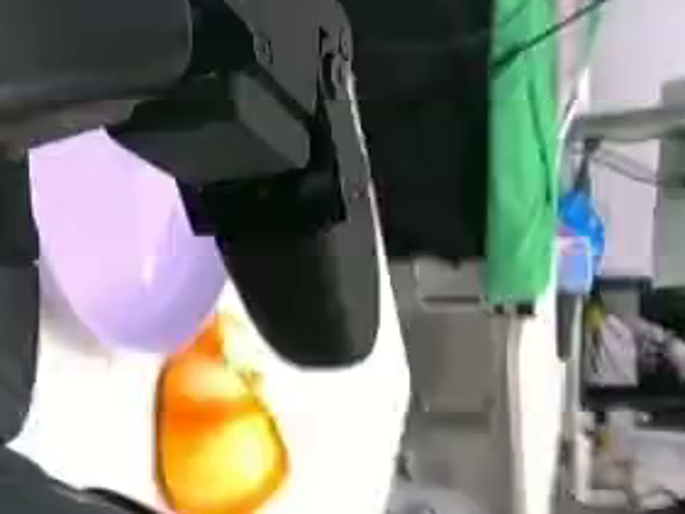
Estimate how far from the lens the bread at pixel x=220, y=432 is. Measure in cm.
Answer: Roughly 42.9 cm
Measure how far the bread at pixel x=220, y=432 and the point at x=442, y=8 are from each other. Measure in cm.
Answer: Roughly 63.3 cm
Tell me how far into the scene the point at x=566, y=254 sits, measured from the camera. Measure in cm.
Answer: Roughly 151.2 cm
